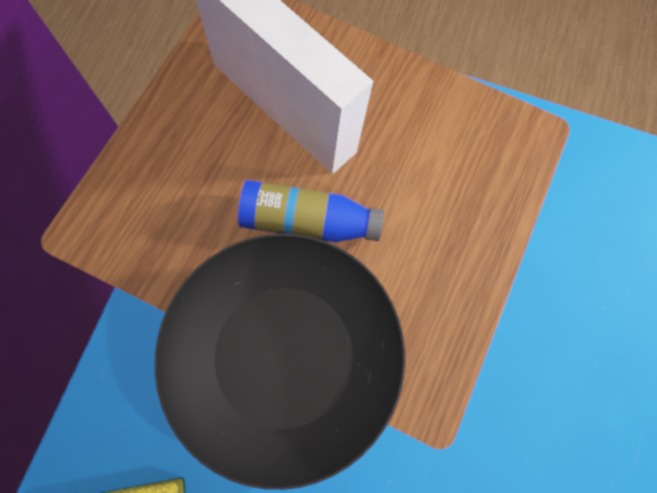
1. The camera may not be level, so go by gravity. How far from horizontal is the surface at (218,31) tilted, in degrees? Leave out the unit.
90
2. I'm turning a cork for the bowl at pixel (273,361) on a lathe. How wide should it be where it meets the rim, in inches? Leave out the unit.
8
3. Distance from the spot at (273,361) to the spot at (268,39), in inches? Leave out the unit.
11
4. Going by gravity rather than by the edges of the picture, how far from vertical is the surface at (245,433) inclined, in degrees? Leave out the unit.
54
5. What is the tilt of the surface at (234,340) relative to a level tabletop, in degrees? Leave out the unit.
0
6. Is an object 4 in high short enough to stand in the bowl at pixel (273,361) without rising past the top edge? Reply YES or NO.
NO
